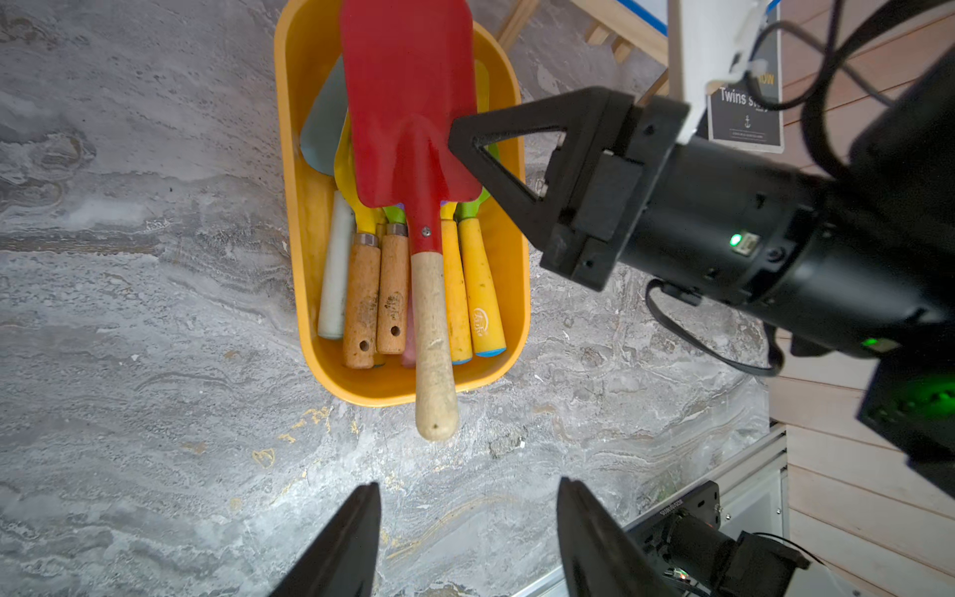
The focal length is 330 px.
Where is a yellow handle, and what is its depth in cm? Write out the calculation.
Pixel: (482, 297)
Edge pixels: (465, 219), (491, 356)
Span in the image = sqrt((491 - 465)**2 + (356 - 219)**2) = 139 px
True span ~ 10.2 cm
Distance from the camera = focal length * true span / span in the image = 330 * 10.2 / 139 = 24.2 cm
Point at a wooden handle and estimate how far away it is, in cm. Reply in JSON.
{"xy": [435, 403], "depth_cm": 16.0}
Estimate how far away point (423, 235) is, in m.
0.167
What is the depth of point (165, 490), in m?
0.221
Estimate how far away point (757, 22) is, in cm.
12.2
